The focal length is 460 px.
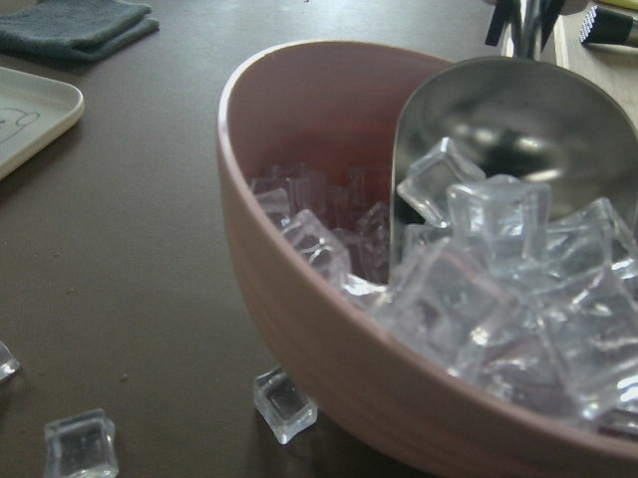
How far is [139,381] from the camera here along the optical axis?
214 millimetres

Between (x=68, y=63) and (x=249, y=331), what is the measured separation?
0.323m

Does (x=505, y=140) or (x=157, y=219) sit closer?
(x=505, y=140)

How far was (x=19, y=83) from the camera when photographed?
0.368 metres

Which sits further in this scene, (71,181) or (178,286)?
(71,181)

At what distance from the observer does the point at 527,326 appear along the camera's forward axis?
12.5cm

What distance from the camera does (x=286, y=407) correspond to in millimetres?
199

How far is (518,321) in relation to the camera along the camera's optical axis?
12.6 centimetres

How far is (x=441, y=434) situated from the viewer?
0.103 meters

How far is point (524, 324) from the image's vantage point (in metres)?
0.125

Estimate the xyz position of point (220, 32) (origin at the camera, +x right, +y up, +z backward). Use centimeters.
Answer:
(-9.8, 20.8, -46.0)

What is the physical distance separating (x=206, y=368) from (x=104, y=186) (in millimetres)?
153

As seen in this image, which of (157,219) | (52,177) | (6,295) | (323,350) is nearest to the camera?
(323,350)

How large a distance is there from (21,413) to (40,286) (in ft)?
0.232

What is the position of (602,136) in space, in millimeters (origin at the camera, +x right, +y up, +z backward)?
(122, 45, -199)

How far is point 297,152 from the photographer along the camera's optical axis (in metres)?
0.218

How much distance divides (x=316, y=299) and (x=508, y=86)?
162 mm

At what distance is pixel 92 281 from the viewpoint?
25.0 cm

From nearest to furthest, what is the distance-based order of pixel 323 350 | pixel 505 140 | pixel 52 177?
1. pixel 323 350
2. pixel 505 140
3. pixel 52 177

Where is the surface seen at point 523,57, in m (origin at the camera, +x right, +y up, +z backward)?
(0.093, 0.085, -0.212)

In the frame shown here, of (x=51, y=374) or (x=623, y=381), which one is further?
(x=51, y=374)

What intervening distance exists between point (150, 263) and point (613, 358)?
0.222m

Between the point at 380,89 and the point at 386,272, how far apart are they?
92 millimetres
